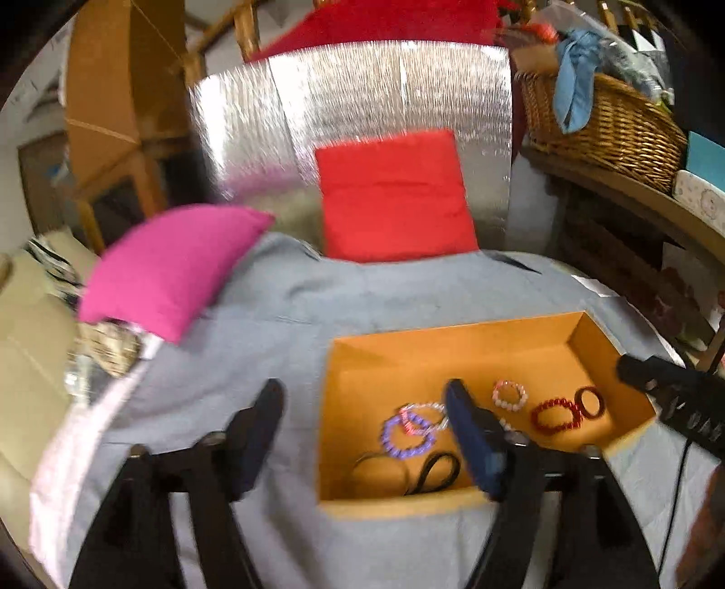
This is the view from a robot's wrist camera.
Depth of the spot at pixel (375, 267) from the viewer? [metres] That's 0.594 metres.
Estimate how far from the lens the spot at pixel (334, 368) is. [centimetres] The camera is 31.5 centimetres from the spot at pixel (334, 368).
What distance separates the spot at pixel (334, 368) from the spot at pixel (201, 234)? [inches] Roughly 14.1 inches in a straight line.
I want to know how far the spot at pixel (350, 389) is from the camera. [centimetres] Roughly 34.2 centimetres.
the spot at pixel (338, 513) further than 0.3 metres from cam nope
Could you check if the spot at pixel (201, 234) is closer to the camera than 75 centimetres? yep
